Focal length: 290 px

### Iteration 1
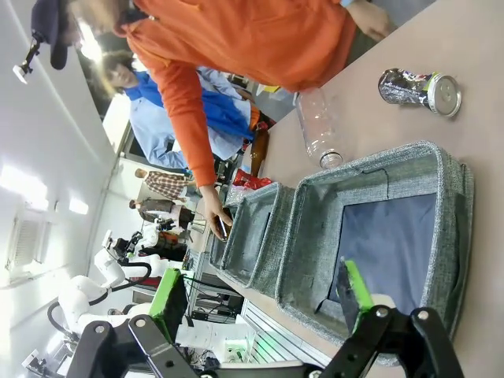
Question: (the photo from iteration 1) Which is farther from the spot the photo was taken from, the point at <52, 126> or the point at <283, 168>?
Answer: The point at <52, 126>.

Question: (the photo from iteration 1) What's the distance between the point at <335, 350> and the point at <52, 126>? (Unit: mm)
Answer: 3261 mm.


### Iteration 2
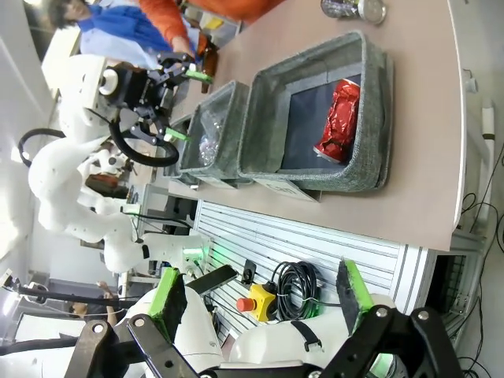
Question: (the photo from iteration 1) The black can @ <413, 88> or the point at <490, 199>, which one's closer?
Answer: The point at <490, 199>.

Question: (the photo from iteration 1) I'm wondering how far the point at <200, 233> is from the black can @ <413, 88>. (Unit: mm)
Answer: 2509 mm.

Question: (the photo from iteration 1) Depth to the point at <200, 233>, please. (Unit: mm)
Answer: 2671 mm.

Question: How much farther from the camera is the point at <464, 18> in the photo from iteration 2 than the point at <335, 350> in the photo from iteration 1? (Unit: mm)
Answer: 553 mm.

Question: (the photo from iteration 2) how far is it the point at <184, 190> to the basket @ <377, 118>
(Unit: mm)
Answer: 842 mm.

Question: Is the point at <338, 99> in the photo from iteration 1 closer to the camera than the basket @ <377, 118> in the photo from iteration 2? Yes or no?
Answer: No.

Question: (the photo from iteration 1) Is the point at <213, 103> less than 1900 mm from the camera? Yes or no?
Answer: Yes.

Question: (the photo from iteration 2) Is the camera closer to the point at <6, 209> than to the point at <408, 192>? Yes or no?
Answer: No.

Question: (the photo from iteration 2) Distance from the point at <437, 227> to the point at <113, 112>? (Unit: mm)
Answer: 518 mm.

